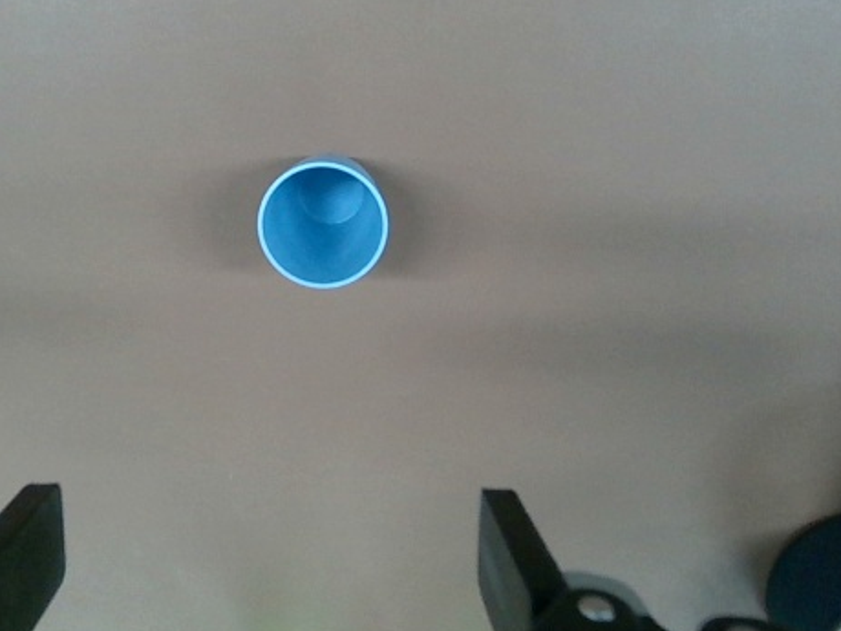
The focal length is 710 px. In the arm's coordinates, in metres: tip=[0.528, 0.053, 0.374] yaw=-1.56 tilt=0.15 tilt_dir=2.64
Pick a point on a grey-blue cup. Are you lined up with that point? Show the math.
Grey-blue cup: pixel (322, 213)
Going straight down, the gripper lands at: (342, 205)
Gap right in the picture ≈ -0.015 m
Gap up in the picture ≈ -0.006 m
Picture right, in the arm's axes = (cos(yaw), sin(yaw)) = (cos(-1.56), sin(-1.56)) = (0.011, -1.000)
Picture up, in the arm's axes = (-sin(yaw), cos(yaw)) = (1.000, 0.011)
Move = gap right · picture right + gap up · picture up = -0.015 · (0.011, -1.000) + (-0.006) · (1.000, 0.011) = (-0.006, 0.015) m
Target = tip + move = (0.528, 0.053) + (-0.006, 0.015) = (0.522, 0.068) m
Length of the move = √((-0.006)² + 0.015²) = 0.016 m
Lined up (within 0.02 m)? 0.016 < 0.02, so yes
